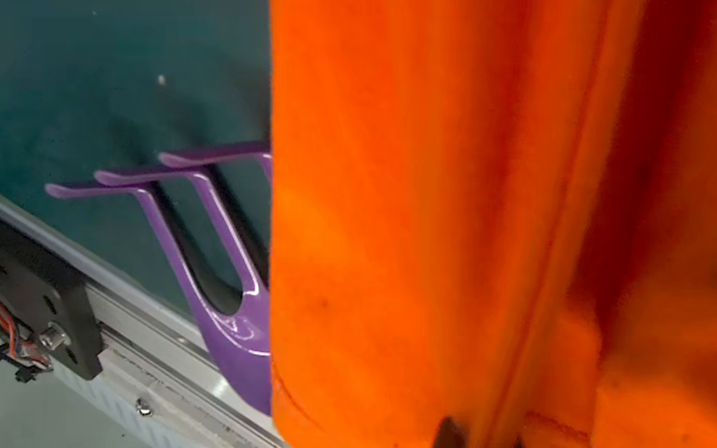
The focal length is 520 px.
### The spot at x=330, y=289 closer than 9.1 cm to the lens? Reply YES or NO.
NO

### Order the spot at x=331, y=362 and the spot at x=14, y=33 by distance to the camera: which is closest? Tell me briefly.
That would be the spot at x=331, y=362.

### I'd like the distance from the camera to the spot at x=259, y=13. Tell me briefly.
That's 11.3 cm.

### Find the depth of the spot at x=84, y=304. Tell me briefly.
Roughly 26.1 cm.

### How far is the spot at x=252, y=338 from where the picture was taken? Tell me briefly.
It's about 17.5 cm away.

